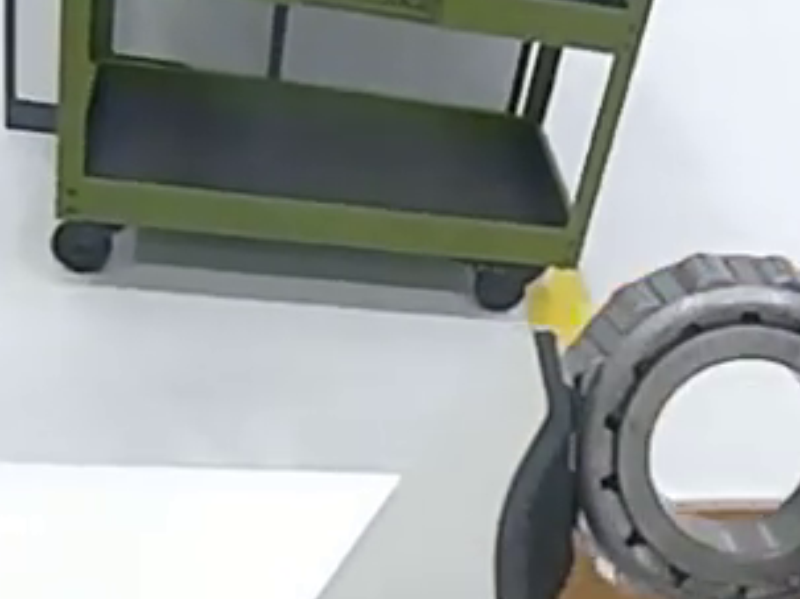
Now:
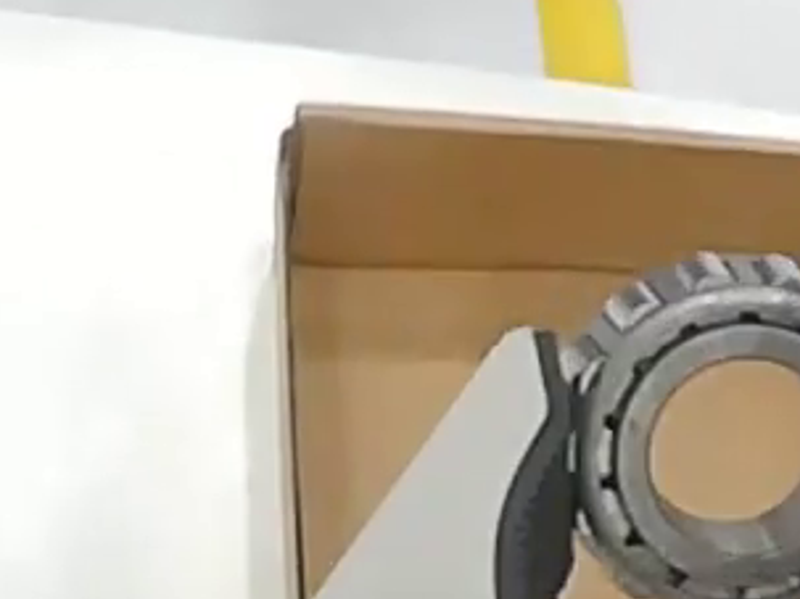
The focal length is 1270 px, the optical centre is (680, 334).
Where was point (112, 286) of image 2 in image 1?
out of view
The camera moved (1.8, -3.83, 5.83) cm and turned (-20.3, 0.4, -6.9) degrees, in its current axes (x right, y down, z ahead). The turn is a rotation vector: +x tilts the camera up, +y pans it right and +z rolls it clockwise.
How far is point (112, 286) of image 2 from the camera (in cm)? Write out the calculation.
In image 1: out of view, so can't triangulate
Estimated depth ≈ 38.8 cm
